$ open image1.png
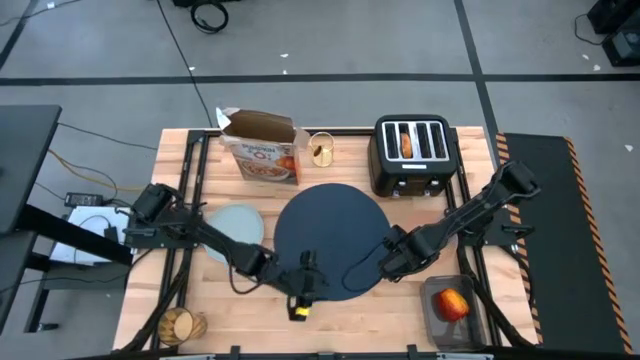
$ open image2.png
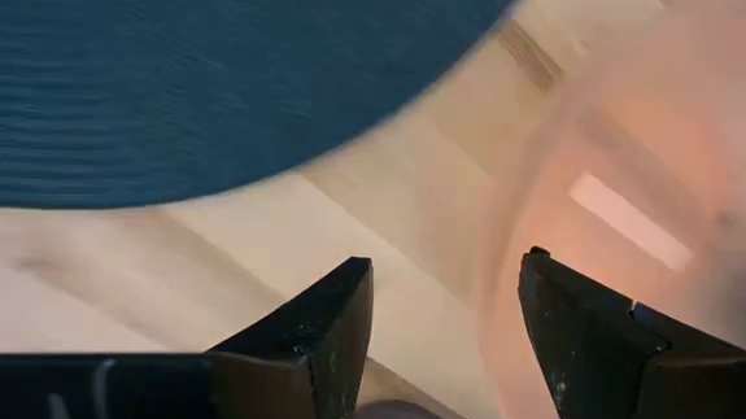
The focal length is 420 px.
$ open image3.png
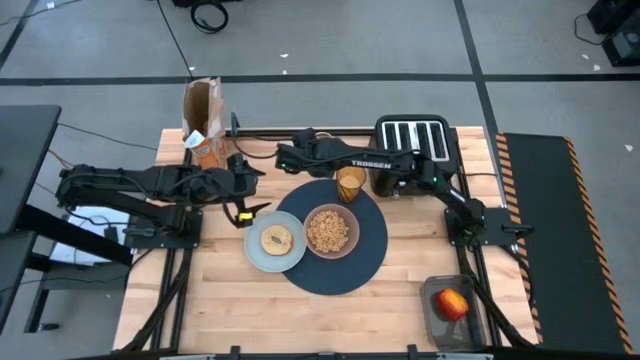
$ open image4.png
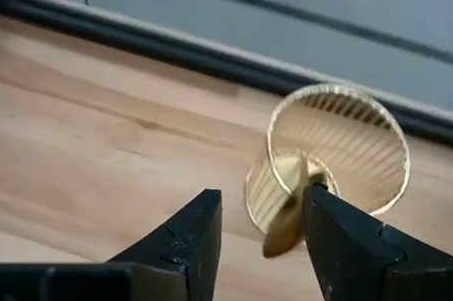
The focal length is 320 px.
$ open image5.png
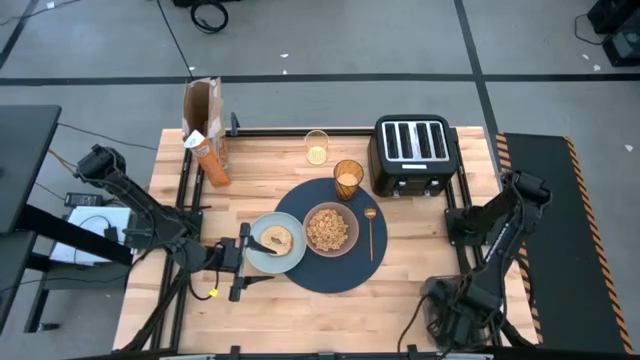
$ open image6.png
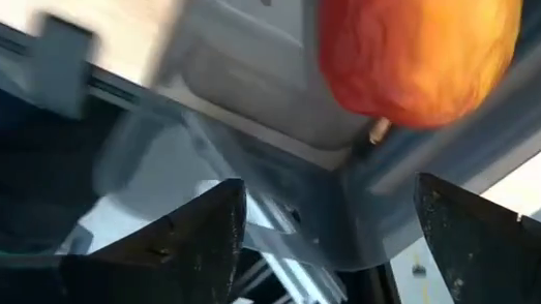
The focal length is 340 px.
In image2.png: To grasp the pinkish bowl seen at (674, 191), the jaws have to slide right.
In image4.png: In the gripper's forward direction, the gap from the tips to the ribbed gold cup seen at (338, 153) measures 17.6 cm.
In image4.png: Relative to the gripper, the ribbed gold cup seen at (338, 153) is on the right.
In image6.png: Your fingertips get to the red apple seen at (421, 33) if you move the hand 2.2 cm to the right, 4.8 cm up and 0.1 cm back.
